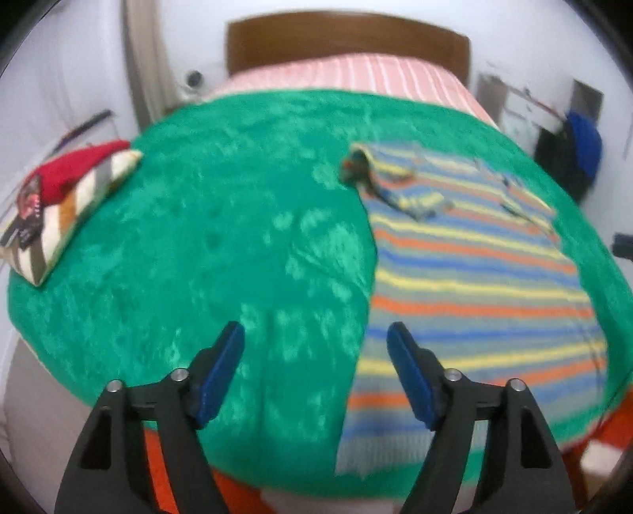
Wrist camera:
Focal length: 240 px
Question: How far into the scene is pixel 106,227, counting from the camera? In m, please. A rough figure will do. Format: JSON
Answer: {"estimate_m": 0.29}

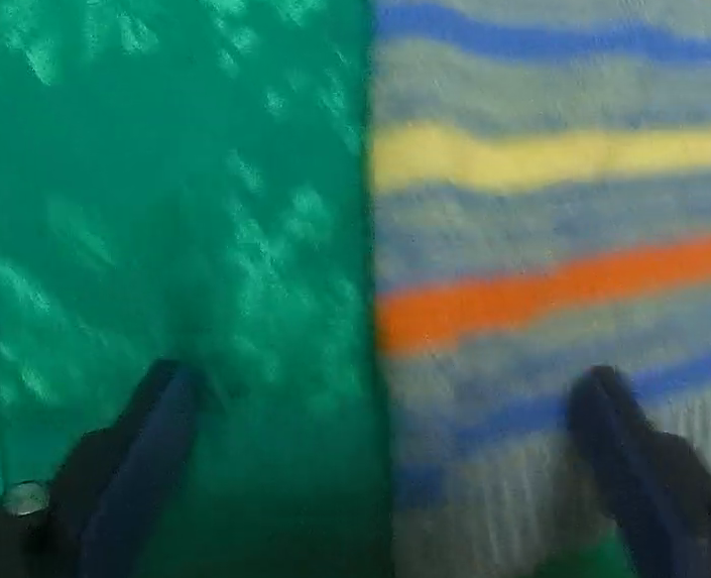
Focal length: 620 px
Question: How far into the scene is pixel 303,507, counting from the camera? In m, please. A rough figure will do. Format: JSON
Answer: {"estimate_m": 0.11}

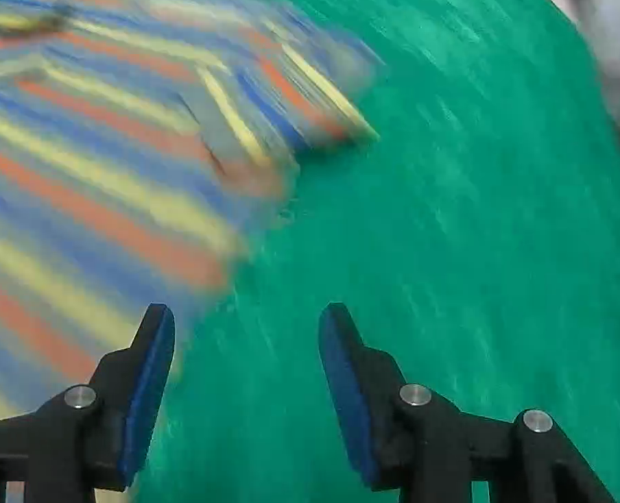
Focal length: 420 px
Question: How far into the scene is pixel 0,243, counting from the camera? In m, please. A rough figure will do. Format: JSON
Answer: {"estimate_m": 0.21}

